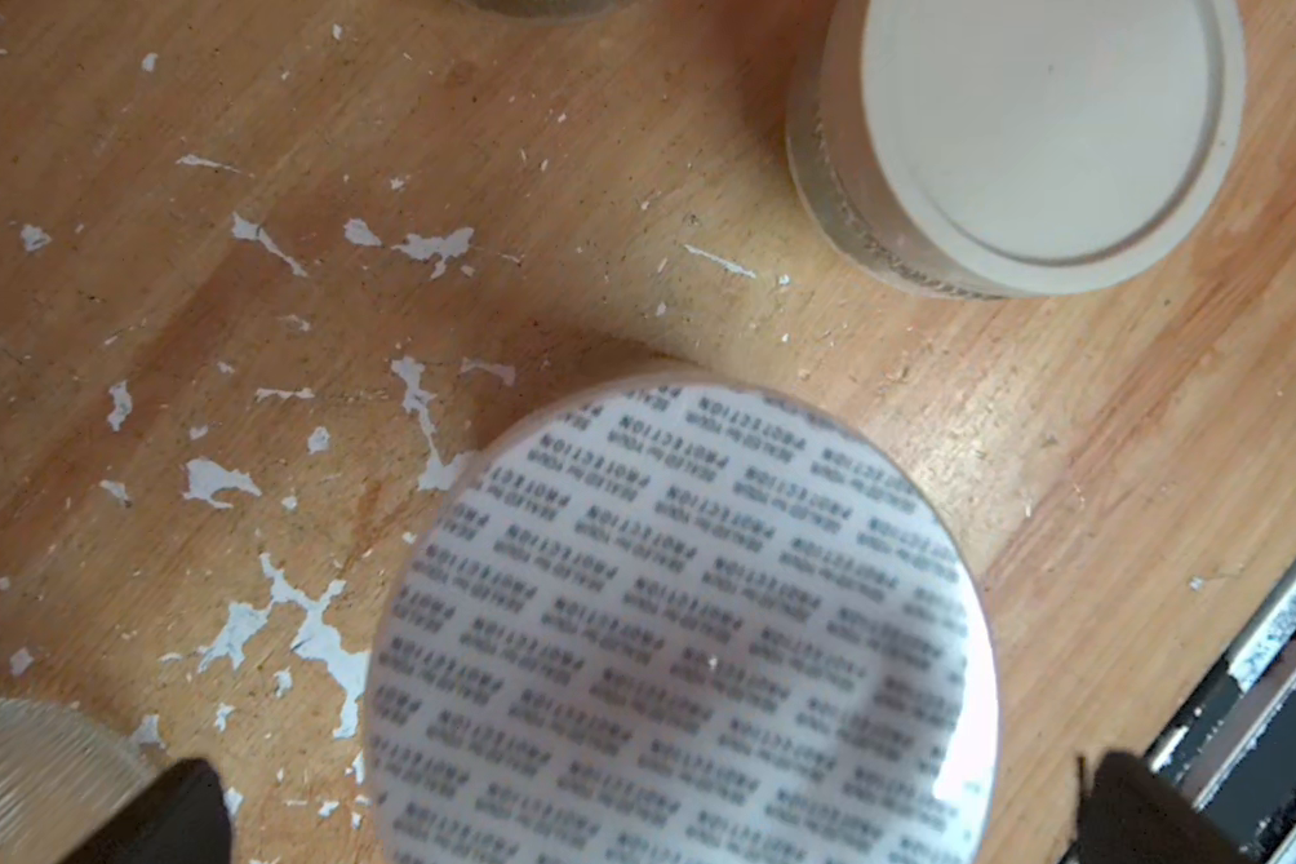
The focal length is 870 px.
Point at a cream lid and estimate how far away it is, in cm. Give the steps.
Position in the image: (1048, 18)
Opposite edges: (862, 83), (1245, 58)
Apparent size = √((1245 - 862)² + (83 - 58)²) = 384 px
Real size ≈ 7.7 cm
Distance = focal length · real size / apparent size = 870 · 7.7 / 384 = 17.4 cm
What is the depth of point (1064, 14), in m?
0.16
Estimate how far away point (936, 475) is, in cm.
24.3
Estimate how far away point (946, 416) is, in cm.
24.4
